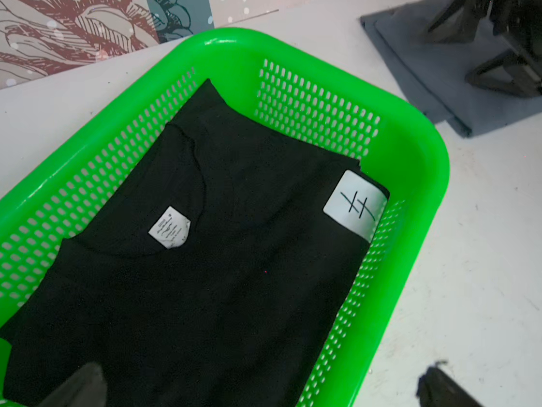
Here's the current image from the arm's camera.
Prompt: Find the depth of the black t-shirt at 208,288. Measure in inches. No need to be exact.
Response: 11 in.

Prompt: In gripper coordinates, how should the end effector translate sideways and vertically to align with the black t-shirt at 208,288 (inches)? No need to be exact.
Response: Left 2 in; down 4 in.

